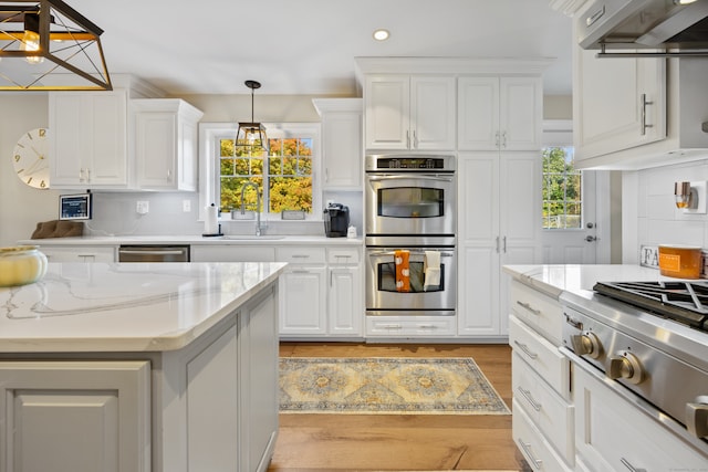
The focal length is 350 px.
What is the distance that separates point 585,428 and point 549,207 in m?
3.44

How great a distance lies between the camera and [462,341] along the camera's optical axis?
10.6ft

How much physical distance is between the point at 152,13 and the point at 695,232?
3347 millimetres

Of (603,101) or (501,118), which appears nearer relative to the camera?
(603,101)

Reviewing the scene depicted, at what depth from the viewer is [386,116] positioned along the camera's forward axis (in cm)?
320

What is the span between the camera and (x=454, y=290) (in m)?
3.21

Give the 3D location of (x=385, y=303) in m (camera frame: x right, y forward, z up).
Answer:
(0.28, 3.20, -0.61)

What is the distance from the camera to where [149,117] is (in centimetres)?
352

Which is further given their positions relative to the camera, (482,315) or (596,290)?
(482,315)

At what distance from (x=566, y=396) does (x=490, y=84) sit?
9.21 ft

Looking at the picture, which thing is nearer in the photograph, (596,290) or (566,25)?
(596,290)

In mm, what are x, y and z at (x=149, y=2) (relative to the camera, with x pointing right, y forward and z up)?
(-1358, 2359, 1553)

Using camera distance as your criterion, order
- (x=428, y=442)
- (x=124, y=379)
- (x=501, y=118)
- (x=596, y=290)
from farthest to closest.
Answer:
(x=501, y=118)
(x=428, y=442)
(x=596, y=290)
(x=124, y=379)

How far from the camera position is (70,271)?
5.16ft

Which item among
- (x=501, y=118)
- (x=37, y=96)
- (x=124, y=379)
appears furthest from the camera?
(x=37, y=96)

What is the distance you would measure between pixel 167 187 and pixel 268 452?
9.49 feet

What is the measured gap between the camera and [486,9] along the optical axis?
2.46 meters

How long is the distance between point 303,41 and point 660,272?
279cm

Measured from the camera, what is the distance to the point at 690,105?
1.13 metres

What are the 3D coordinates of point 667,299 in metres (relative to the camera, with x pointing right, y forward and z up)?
(0.81, 0.91, -0.16)

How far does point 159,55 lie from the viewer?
310 cm

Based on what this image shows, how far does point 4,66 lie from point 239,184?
7.50ft

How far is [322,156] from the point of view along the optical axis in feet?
11.5
